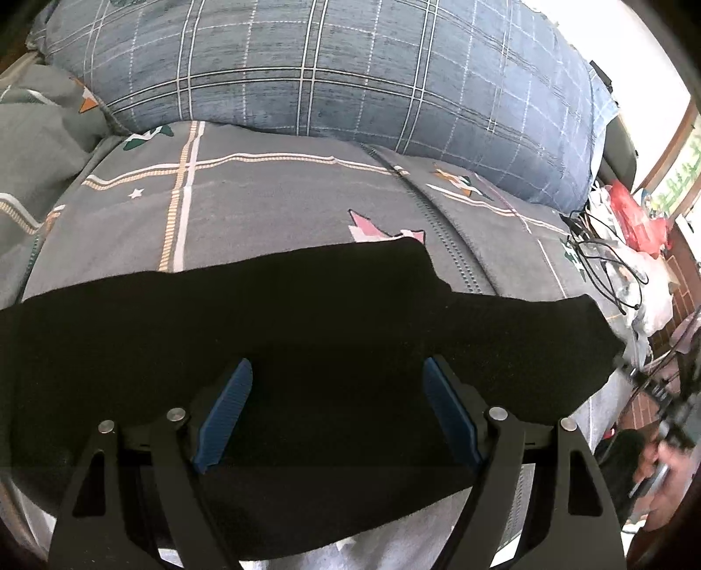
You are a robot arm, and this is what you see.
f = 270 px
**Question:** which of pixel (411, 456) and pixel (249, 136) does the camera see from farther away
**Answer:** Pixel (249, 136)

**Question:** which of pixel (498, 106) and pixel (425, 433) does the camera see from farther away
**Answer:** Pixel (498, 106)

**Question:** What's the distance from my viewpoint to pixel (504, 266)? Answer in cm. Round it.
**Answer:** 24cm

